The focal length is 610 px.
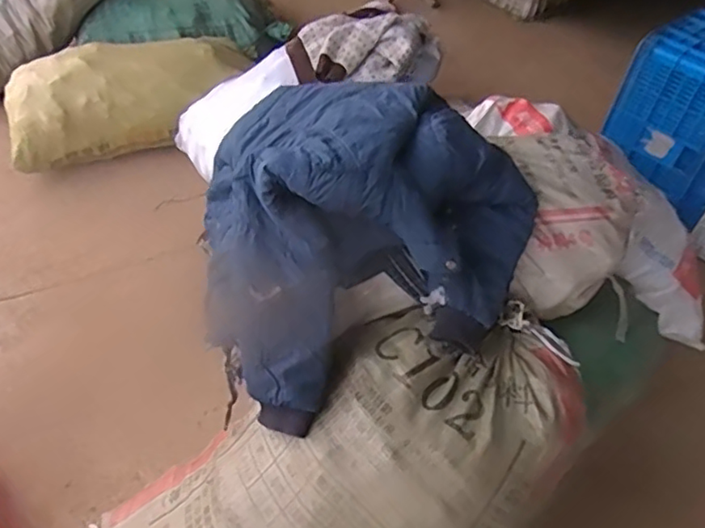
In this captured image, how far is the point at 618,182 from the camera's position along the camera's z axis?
1158mm

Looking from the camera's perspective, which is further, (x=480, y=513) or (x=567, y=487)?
(x=567, y=487)

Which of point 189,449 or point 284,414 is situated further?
point 189,449

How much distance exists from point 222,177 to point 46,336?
79.6 centimetres

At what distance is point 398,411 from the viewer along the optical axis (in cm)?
93.0

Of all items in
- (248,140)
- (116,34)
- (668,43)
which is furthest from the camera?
(116,34)

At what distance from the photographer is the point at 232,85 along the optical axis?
5.997 feet

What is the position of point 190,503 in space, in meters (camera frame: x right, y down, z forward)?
(-0.275, 0.407, 1.014)

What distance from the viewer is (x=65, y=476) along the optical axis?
1302 mm

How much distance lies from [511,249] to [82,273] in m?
1.223

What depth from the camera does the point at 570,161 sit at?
1.135 metres

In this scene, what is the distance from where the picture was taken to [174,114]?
1987 mm

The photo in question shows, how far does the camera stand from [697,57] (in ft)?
5.726

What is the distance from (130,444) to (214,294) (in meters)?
0.606

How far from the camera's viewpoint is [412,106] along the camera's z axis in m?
1.003

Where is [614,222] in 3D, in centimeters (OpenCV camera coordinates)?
(47.2, -7.5, 113.1)

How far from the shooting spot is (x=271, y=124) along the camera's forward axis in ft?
3.403

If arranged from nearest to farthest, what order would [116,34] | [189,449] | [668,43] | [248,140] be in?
[248,140]
[189,449]
[668,43]
[116,34]

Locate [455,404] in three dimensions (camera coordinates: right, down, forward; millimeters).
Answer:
(159, 217, 955)

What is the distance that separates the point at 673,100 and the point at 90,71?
5.708ft

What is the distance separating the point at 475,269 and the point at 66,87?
1421 millimetres

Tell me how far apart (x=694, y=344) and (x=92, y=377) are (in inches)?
63.08
